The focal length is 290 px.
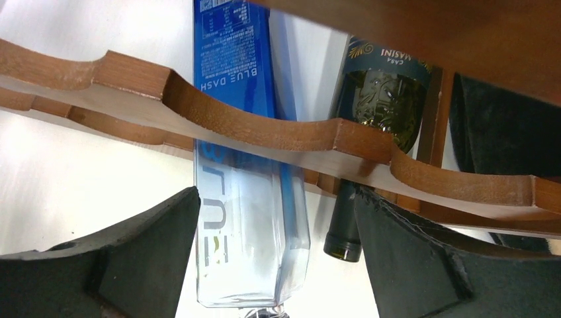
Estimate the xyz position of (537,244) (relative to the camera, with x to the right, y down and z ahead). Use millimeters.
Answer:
(201, 65, 221)

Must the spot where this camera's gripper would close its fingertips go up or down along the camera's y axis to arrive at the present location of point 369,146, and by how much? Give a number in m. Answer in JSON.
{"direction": "up", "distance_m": 0.023}

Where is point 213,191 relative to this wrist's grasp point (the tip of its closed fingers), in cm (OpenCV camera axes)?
(-3.9, 0.3, 2.7)

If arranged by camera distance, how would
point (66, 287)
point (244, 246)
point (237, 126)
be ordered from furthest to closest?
point (244, 246), point (237, 126), point (66, 287)

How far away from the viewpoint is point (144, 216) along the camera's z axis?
0.336 ft

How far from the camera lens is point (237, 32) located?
0.643 ft

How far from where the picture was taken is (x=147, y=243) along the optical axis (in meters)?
0.089

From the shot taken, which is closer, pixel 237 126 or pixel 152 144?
pixel 237 126

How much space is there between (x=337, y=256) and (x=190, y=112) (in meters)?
0.161

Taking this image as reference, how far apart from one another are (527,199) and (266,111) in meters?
0.138

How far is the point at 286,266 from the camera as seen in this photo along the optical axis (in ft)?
0.553

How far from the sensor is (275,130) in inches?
5.29

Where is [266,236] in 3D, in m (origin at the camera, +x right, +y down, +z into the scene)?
(-0.008, 0.046, 0.171)

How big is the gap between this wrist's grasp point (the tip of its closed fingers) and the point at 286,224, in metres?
0.032

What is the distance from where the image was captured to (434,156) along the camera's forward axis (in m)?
0.243

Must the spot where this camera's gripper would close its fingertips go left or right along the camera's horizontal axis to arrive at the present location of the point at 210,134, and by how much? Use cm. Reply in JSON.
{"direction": "left", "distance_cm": 3.0}

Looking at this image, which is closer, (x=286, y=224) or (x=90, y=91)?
(x=90, y=91)

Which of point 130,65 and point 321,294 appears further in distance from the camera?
point 321,294

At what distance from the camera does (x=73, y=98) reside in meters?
0.126

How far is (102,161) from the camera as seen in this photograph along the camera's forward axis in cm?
24.5

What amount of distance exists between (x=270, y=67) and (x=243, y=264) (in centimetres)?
12.3

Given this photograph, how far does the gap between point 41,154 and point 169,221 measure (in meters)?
0.208

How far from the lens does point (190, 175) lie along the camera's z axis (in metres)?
0.255

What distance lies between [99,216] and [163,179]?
0.194ft

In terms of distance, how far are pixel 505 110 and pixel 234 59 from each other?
197 millimetres

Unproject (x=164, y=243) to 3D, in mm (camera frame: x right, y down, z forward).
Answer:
(-41, 30, 102)

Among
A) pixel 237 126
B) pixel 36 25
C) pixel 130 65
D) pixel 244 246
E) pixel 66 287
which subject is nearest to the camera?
pixel 66 287
